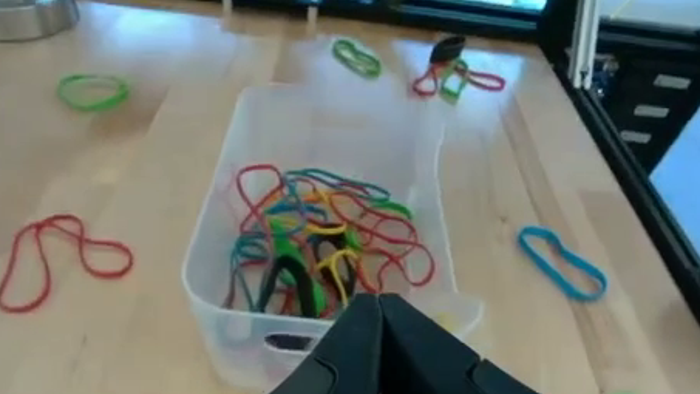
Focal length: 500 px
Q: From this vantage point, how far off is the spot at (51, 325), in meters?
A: 0.271 meters.
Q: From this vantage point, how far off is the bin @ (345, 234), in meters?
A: 0.330 meters.
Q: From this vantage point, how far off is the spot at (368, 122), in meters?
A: 0.482 meters.
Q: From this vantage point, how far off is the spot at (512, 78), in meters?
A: 0.599 meters.
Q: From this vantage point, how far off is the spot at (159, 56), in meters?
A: 0.520 meters.
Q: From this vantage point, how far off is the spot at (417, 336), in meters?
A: 0.083 meters.
